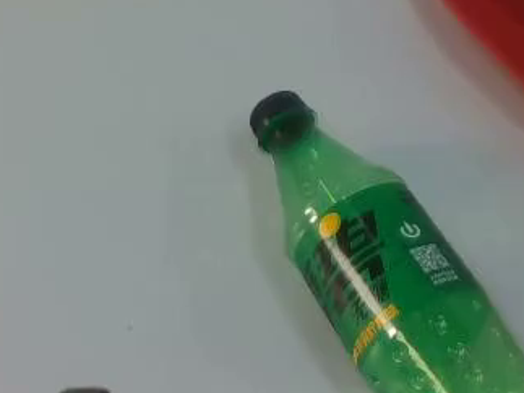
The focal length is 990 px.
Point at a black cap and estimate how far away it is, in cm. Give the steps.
Pixel: (283, 116)
Endpoints: (254, 130), (307, 106)
Apparent size = sqrt((307 - 254)**2 + (130 - 106)**2) = 58 px
Actual size ~ 2.8 cm
Distance from the camera = focal length * actual size / apparent size = 990 * 2.8 / 58 = 47.8 cm
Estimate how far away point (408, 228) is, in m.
0.408
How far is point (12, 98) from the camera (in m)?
0.555
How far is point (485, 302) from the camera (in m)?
0.392
